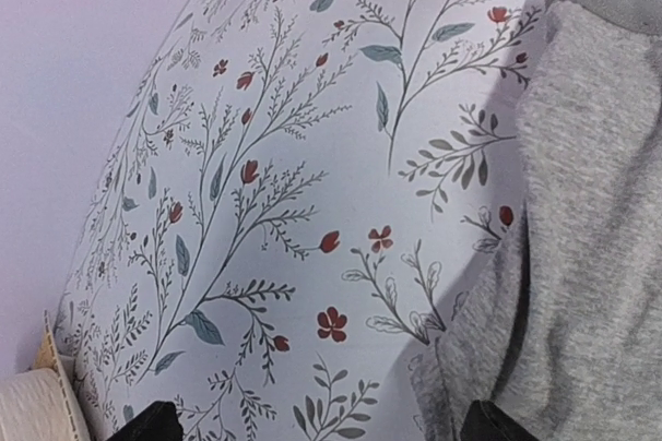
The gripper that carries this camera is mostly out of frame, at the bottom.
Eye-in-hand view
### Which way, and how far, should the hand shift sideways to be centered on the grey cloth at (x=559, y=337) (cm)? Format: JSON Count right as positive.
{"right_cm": 7.7}

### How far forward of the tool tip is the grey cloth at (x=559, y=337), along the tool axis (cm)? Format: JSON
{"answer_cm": 1.5}

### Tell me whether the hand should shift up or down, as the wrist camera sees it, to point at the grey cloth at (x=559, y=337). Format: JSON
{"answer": "up"}

